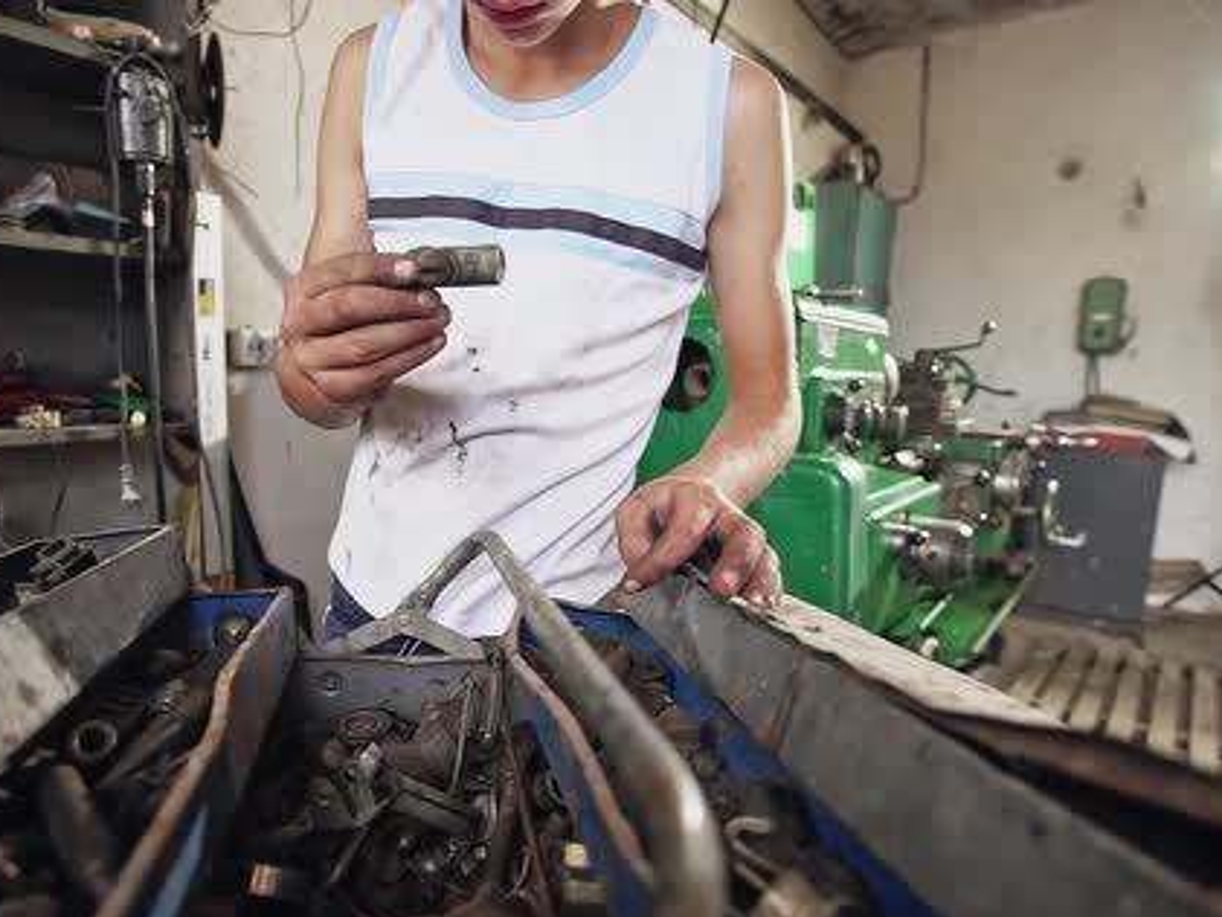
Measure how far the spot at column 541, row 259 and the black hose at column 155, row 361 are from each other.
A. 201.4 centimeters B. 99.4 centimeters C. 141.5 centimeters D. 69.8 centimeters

D

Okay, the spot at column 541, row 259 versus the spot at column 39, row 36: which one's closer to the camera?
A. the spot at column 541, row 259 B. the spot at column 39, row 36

A

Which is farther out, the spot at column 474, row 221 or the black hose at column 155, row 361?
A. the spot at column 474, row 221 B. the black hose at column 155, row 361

B

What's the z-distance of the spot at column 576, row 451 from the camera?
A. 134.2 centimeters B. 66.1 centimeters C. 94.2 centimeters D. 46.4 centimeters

C

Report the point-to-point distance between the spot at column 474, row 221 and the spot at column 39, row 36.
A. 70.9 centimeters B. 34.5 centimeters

A

